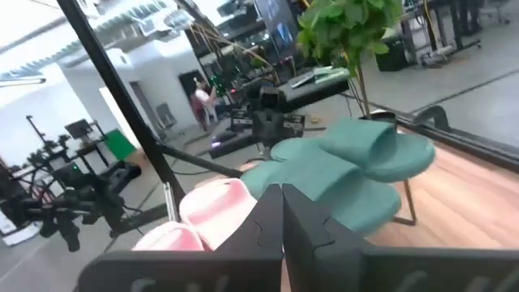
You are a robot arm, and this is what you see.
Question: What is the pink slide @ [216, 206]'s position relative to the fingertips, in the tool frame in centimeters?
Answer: left 6.9, then down 15.5, then forward 22.6

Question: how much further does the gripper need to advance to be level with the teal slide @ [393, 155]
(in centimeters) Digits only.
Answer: 21.2

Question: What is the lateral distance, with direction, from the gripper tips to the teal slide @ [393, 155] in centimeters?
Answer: right 16.2

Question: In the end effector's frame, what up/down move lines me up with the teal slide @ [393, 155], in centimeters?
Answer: down 7.0

